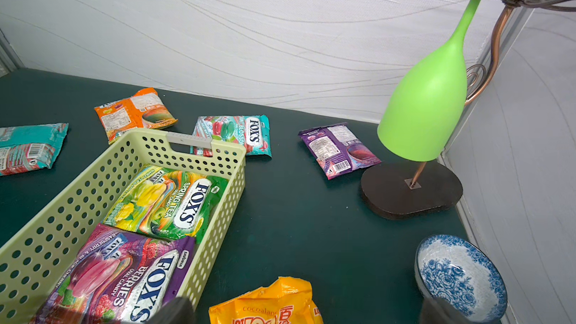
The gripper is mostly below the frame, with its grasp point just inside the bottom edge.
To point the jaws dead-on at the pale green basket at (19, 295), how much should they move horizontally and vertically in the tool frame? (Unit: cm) left: 33.5 cm, down: 15.4 cm
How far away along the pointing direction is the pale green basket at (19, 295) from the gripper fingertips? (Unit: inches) 5.0 in
